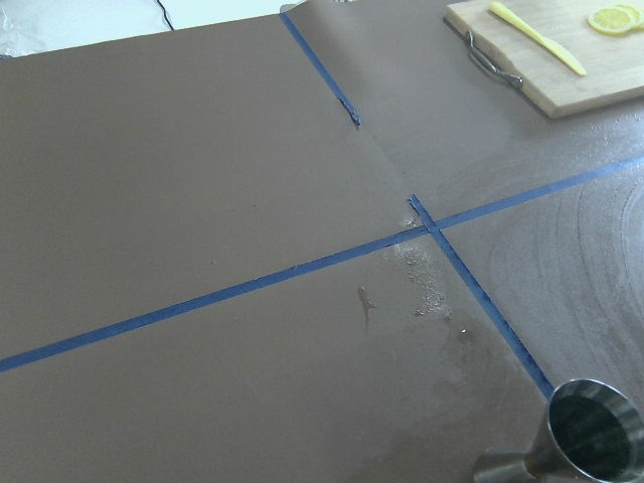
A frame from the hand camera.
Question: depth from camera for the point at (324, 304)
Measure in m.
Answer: 0.376

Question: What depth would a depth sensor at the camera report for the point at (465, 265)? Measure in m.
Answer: 0.407

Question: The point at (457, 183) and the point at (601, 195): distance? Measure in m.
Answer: 0.145

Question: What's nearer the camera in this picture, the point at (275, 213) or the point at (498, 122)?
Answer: point at (275, 213)

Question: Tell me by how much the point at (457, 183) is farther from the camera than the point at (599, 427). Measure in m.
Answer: 0.233

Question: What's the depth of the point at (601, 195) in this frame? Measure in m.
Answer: 0.467

